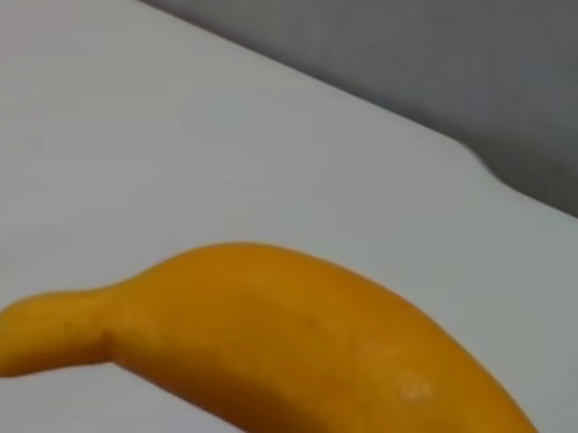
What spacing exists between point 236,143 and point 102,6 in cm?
22.1

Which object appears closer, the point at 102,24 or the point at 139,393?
the point at 139,393

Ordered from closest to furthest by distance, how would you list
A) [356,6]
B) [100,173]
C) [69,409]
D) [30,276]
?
[69,409], [30,276], [100,173], [356,6]

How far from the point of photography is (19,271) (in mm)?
514

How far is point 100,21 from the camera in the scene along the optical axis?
0.78 metres

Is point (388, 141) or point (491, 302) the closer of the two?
point (491, 302)

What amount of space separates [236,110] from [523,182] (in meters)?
0.17

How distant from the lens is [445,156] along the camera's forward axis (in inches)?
25.60

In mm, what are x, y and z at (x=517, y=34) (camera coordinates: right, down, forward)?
(124, -99, 619)

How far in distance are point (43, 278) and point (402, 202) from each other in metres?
0.20

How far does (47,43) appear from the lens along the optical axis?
2.442 ft

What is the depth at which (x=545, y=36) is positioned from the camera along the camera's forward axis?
23.86 inches

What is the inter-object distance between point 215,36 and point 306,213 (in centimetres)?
26.1

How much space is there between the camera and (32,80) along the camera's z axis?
0.69m

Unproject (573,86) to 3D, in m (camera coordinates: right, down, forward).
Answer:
(0.151, -0.069, 0.604)

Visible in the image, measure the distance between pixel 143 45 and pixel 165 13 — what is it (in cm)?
6.5

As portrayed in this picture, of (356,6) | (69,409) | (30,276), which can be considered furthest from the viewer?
(356,6)

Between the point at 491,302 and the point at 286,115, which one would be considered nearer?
the point at 491,302

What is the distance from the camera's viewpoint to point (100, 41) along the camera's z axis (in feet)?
2.48

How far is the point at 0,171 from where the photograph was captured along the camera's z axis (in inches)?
23.29

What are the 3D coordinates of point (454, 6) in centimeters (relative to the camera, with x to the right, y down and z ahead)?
(9.4, -11.8, 64.5)

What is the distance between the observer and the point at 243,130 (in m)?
0.66

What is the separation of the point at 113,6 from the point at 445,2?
26.9cm
